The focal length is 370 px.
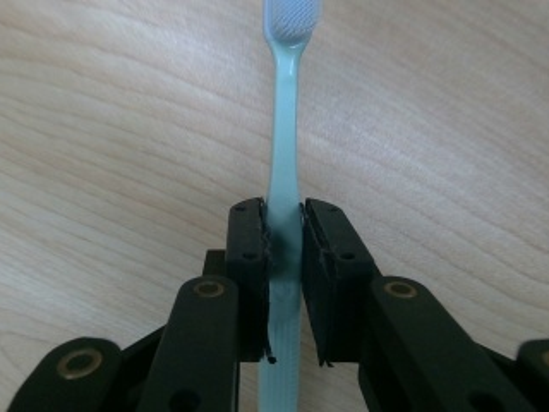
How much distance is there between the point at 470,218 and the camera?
0.429 ft

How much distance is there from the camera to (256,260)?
7.6cm

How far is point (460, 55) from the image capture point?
12.6cm

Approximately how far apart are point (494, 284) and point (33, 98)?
17.5 centimetres

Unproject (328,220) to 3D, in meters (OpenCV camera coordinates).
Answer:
(0.013, 0.003, 0.091)

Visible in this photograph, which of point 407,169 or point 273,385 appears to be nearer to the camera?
point 273,385

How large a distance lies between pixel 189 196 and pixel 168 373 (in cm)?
8.6

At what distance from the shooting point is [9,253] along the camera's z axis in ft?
0.44

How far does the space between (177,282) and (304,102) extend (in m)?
0.08

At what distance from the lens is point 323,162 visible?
0.13 m

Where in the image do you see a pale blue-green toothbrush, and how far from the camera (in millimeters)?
[283, 129], 95 millimeters

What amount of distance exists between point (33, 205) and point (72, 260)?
25 millimetres

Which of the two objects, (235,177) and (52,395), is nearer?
(52,395)

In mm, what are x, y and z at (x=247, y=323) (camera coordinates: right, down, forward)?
(-6, 25, 78)

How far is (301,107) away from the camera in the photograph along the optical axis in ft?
0.42

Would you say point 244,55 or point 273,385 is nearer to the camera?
point 273,385

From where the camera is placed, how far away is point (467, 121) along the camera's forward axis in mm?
128

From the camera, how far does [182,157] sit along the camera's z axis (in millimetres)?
130
